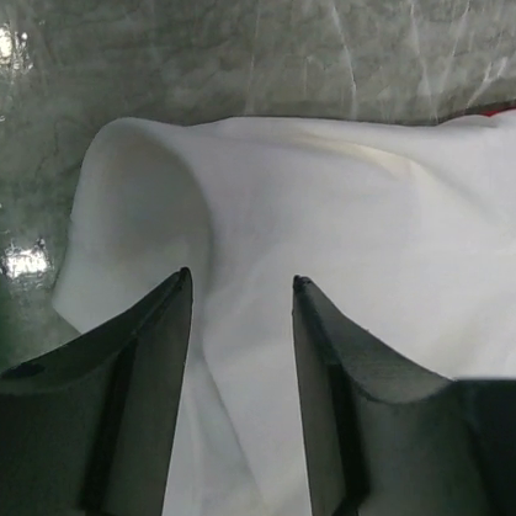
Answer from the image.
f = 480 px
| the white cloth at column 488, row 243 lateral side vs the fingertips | Right |
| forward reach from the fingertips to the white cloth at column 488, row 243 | 0.07 meters |
